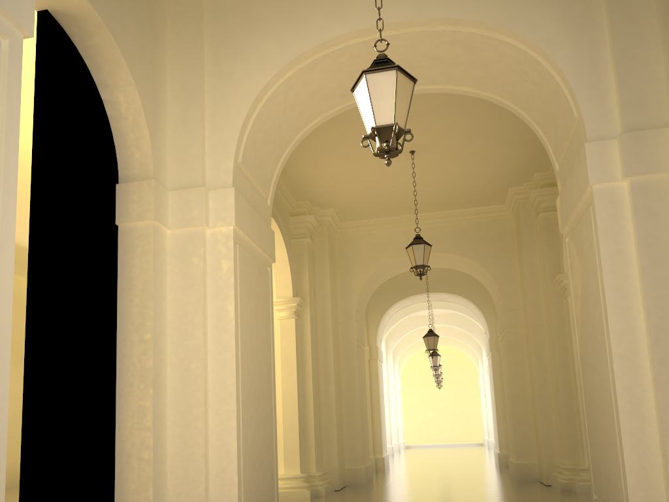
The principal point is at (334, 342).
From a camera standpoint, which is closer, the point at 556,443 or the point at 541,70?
the point at 541,70

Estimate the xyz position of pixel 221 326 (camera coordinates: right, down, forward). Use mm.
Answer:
(-1181, -165, 5960)

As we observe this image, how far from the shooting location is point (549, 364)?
12372mm

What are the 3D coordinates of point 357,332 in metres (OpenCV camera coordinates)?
(0.58, -0.25, 14.43)

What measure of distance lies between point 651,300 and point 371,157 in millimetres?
7209

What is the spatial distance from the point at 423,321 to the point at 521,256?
47.2 feet

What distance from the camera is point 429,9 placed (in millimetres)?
6004

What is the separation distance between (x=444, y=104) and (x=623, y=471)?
22.0ft

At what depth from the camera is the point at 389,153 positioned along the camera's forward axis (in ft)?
13.9

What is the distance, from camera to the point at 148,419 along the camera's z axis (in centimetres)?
554

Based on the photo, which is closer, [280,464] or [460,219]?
[280,464]

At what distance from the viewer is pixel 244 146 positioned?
643 centimetres

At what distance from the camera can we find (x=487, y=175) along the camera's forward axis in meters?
12.2

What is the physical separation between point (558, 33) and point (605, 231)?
2.09 meters

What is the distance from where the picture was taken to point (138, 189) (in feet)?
19.2

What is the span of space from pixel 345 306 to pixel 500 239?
4143 mm

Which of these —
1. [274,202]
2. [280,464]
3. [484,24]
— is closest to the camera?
[484,24]

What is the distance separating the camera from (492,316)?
59.7ft

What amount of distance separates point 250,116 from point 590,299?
13.5 feet

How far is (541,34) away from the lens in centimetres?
573

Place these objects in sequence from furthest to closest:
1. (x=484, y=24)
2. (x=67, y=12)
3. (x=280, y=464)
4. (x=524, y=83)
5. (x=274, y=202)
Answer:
(x=280, y=464) → (x=274, y=202) → (x=524, y=83) → (x=484, y=24) → (x=67, y=12)

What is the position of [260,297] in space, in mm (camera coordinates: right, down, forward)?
(-888, -542, 6852)

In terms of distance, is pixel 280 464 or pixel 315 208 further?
pixel 315 208
